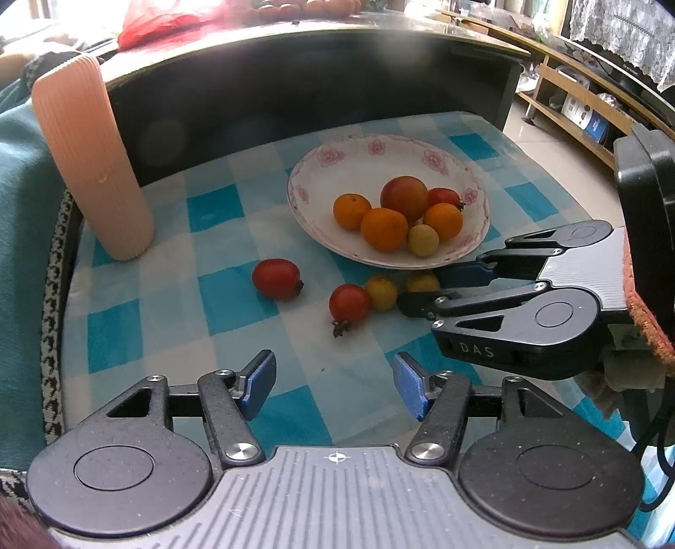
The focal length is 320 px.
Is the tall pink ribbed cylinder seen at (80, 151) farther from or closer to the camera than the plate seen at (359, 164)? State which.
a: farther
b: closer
b: closer
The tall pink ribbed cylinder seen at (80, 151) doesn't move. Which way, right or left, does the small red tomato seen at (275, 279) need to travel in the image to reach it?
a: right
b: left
b: left
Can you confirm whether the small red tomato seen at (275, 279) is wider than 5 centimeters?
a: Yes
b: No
b: No
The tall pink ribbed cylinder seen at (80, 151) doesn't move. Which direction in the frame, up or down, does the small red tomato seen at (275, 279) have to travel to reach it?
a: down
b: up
b: up
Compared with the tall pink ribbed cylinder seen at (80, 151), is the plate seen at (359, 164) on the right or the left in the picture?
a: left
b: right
b: right
